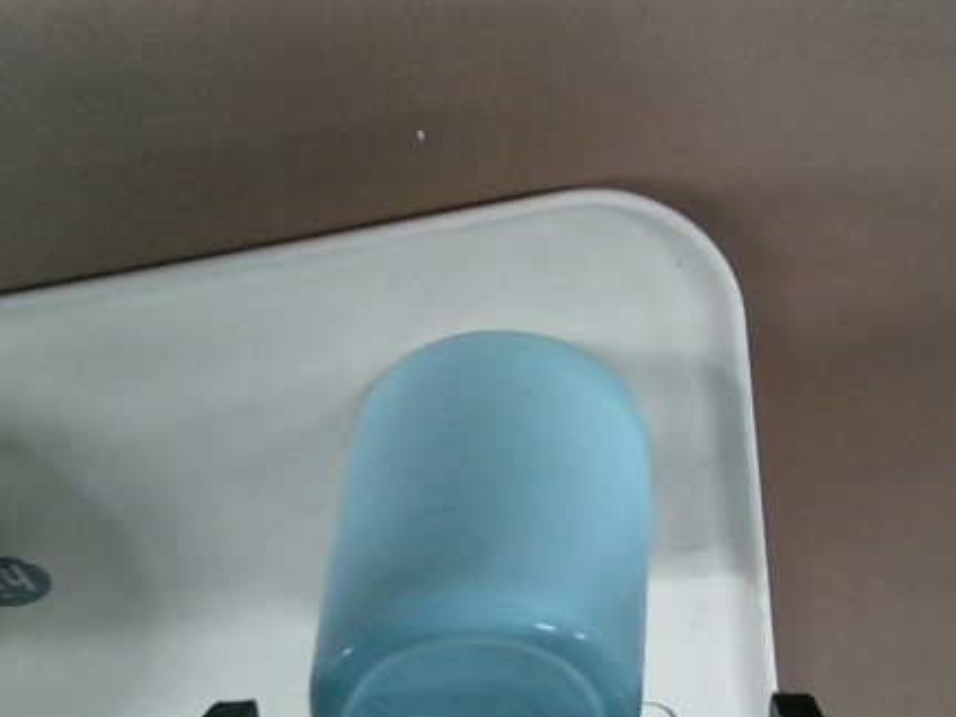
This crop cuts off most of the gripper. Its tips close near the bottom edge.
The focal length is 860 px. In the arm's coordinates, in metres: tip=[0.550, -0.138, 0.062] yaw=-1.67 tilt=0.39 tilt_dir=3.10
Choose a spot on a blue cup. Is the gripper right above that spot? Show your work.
Blue cup: pixel (481, 645)
Spot straight below the gripper: (519, 712)
Offset right in the picture ≈ -0.003 m
Offset up in the picture ≈ 0.034 m
Picture right, in the arm's axes = (cos(yaw), sin(yaw)) = (cos(-1.67), sin(-1.67)) = (-0.099, -0.995)
Picture up, in the arm's axes = (-sin(yaw), cos(yaw)) = (0.995, -0.099)
Move = offset right × picture right + offset up × picture up = -0.003 × (-0.099, -0.995) + 0.034 × (0.995, -0.099) = (0.034, 0.000) m
Target = tip + move = (0.550, -0.138) + (0.034, 0.000) = (0.584, -0.138) m
Distance to move = √(0.034² + 0.000²) = 0.034 m
Lined up (within 0.02 m)? 0.034 ≥ 0.02, so no
